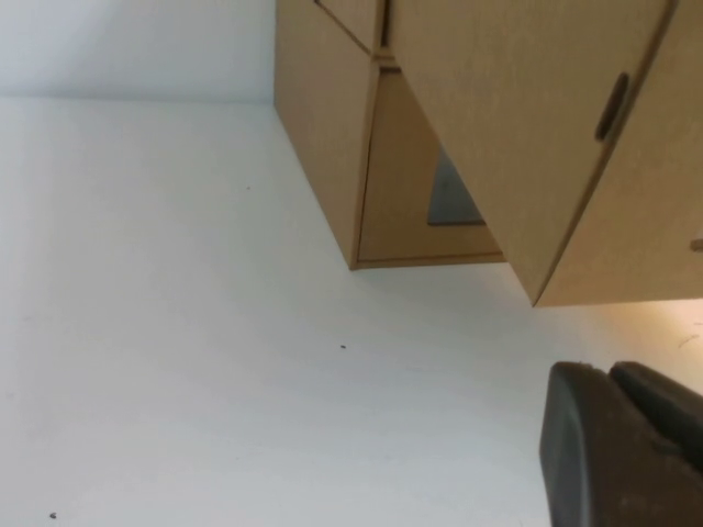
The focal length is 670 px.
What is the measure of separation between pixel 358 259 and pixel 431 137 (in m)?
0.082

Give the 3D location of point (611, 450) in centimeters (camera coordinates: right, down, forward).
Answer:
(3.2, 2.2, 8.4)

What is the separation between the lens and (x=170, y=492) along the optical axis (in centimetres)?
25.3

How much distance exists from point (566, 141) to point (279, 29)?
41.0 cm

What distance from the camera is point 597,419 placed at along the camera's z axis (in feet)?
0.301

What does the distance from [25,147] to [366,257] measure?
270mm

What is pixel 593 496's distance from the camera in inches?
2.86

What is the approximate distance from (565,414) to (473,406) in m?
0.206

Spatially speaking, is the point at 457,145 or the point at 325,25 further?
the point at 325,25

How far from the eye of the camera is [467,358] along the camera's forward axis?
332mm

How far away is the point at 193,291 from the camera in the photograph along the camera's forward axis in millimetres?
355

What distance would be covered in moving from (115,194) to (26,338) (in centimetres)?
14.5

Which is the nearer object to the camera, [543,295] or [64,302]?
[543,295]

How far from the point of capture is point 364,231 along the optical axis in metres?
0.380

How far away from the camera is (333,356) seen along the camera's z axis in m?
0.323

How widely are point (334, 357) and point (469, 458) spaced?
0.081 m

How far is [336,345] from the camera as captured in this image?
330 mm

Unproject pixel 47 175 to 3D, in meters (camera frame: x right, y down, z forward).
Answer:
(-0.204, -0.063, 0.449)

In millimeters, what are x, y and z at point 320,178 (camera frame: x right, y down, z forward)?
(-23, -61, 446)

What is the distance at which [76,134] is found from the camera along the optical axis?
506 millimetres

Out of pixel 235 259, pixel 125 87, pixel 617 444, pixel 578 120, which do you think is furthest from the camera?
pixel 125 87

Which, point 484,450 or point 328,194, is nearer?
point 484,450

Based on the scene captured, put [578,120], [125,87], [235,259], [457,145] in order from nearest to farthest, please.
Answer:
[578,120], [457,145], [235,259], [125,87]
